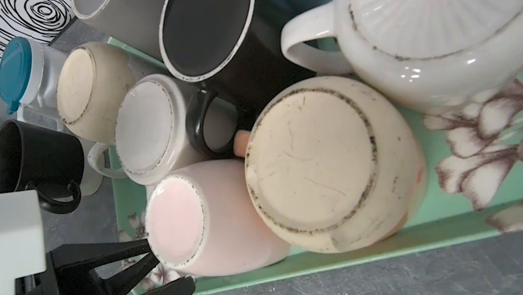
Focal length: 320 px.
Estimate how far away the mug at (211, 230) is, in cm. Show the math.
Physical size: about 7.1 cm
Opposite edges: (176, 170), (237, 274)
Apparent size = sqrt((237 - 176)^2 + (274 - 170)^2) = 121 px
Depth = focal length * physical size / apparent size = 320 * 7.1 / 121 = 18.8 cm
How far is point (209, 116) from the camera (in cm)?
22.5
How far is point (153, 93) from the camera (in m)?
0.245
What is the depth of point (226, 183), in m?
0.196
